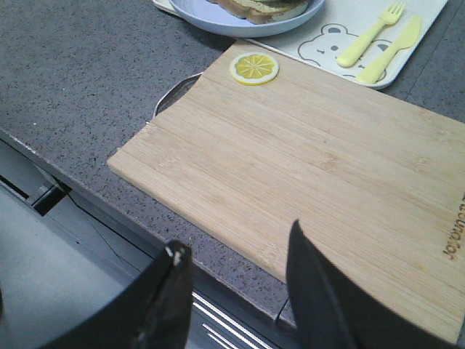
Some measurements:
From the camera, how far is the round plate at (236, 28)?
0.445 m
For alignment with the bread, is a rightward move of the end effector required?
Yes
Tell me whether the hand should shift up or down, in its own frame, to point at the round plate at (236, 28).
Up
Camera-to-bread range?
0.468 m
